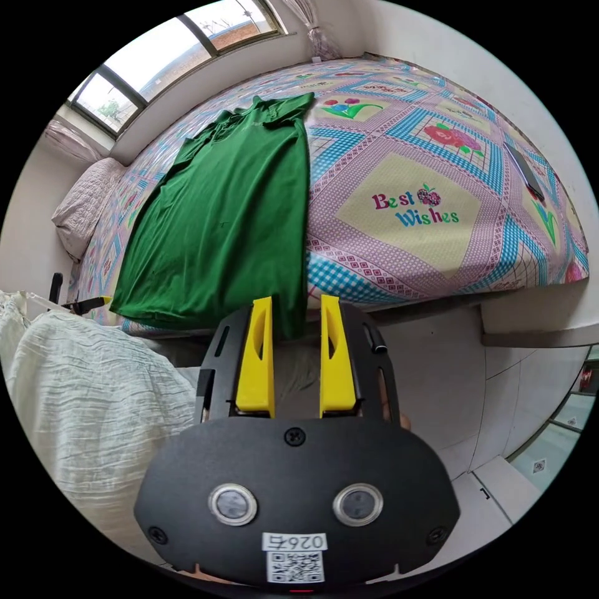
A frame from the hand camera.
the spot at pixel (239, 281) camera distance - 25.9 cm.
the spot at pixel (272, 155) camera distance - 27.7 cm.
the spot at pixel (156, 218) camera distance - 37.5 cm.
the spot at pixel (213, 269) camera distance - 28.1 cm.
the spot at pixel (349, 216) camera distance - 23.4 cm.
the spot at pixel (322, 280) camera distance - 22.9 cm.
lens-to-spot at pixel (309, 270) distance - 23.4 cm.
real distance the spot at pixel (272, 155) to the spot at pixel (156, 218) - 38.5 cm.
